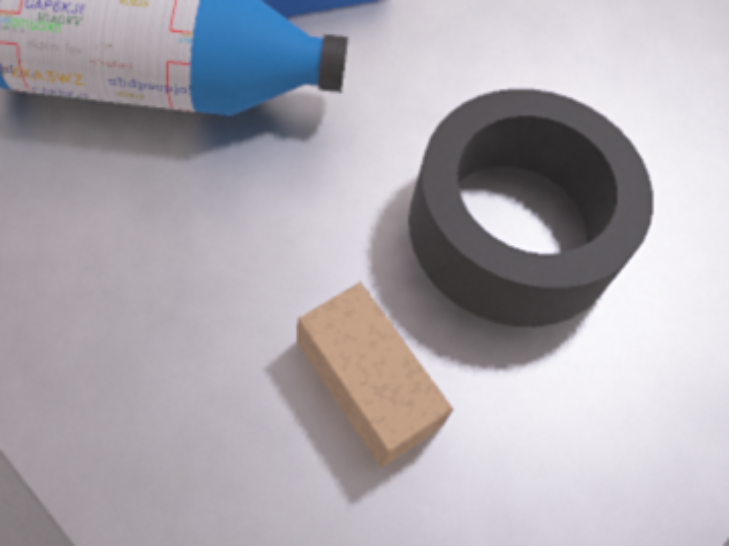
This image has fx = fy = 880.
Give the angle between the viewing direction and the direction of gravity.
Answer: 25°.
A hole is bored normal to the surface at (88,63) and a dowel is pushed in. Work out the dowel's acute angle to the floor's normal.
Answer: 64°.
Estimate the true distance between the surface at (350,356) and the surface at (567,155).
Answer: 159 millimeters.
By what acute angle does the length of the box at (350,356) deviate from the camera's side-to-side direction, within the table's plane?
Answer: 55°.
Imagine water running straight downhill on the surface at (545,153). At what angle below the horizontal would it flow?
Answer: 90°.
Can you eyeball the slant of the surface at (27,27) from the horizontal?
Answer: 38°.
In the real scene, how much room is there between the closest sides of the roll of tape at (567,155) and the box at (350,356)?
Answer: 40 millimeters.
